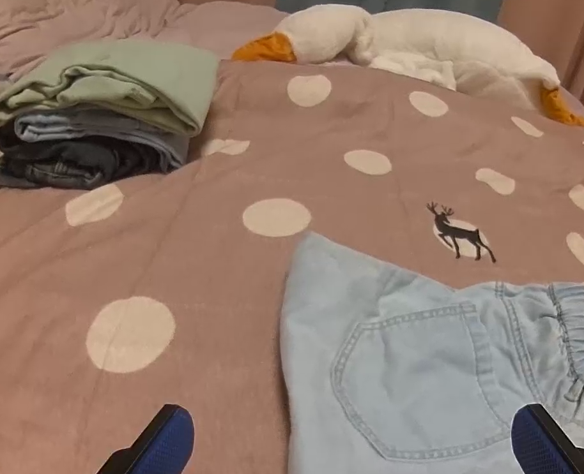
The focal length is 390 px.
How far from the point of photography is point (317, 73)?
62.2cm

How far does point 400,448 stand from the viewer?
19.0cm

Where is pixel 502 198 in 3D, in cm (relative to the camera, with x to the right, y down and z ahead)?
(29.3, -6.2, 50.0)

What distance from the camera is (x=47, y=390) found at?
21.4cm

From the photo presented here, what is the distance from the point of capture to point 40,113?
365 mm

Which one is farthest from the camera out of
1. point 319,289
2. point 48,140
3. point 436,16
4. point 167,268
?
point 436,16

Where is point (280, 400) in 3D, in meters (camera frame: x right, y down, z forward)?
(-0.009, 0.101, 0.230)

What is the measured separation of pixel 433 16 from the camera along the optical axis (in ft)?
2.502

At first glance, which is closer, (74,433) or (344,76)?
(74,433)

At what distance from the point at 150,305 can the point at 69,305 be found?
0.071 m

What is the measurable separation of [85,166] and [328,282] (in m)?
0.328

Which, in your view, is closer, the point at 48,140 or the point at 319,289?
the point at 319,289

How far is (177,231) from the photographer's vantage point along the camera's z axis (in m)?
0.365

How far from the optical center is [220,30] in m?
0.931

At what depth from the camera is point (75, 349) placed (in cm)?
24.4

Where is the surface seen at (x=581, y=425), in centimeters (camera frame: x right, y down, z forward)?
(17.5, 11.2, 17.2)

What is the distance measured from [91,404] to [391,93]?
595 millimetres

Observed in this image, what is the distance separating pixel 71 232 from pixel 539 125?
0.773 meters

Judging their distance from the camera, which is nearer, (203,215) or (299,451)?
(299,451)

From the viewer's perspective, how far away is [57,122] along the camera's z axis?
37.6cm

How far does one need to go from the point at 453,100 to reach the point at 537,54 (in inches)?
37.99

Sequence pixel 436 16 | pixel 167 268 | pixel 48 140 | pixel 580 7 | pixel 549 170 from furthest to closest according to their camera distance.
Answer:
pixel 580 7
pixel 436 16
pixel 549 170
pixel 48 140
pixel 167 268

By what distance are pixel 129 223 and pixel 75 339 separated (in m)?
0.144
